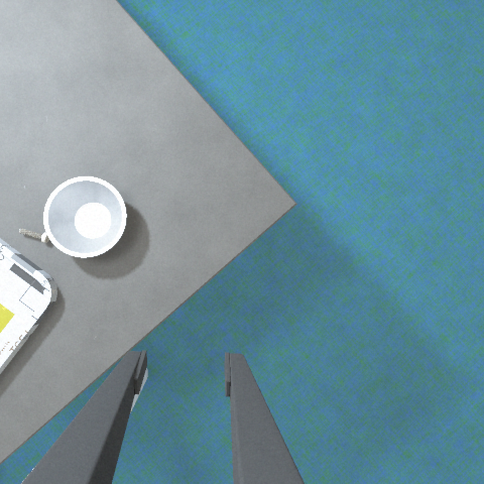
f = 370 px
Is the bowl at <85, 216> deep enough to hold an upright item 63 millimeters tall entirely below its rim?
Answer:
no
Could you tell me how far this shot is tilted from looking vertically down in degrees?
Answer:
8 deg
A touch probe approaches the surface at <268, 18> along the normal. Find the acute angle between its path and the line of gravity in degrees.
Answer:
0 deg
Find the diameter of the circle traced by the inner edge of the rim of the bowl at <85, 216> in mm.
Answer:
79 millimeters
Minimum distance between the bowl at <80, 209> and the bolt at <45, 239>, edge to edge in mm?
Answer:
16 millimeters
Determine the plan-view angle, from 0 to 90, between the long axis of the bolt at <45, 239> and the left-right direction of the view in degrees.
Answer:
15 deg
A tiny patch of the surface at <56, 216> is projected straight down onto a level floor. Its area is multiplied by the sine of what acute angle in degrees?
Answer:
31 deg
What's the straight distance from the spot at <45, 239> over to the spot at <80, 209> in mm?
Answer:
50 millimeters
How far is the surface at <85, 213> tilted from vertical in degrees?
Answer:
90 deg
